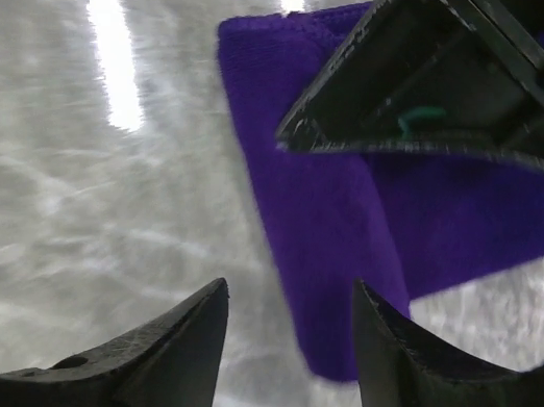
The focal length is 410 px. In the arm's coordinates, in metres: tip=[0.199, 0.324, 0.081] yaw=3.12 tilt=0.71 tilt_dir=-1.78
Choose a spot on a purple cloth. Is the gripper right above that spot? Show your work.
Purple cloth: pixel (420, 226)
Where the gripper would land: (280, 271)
Offset right in the picture ≈ 0.080 m
Offset up in the picture ≈ 0.013 m
Picture right, in the arm's axes = (cos(yaw), sin(yaw)) = (cos(3.12), sin(3.12)) = (-1.000, 0.022)
Picture up, in the arm's axes = (-sin(yaw), cos(yaw)) = (-0.022, -1.000)
Move = offset right × picture right + offset up × picture up = 0.080 × (-1.000, 0.022) + 0.013 × (-0.022, -1.000) = (-0.080, -0.011) m
New position = tip + move = (0.199, 0.324) + (-0.080, -0.011) = (0.119, 0.313) m
Length of the move = √((-0.080)² + (-0.011)²) = 0.081 m
Lined up (within 0.02 m)? 0.081 ≥ 0.02, so no
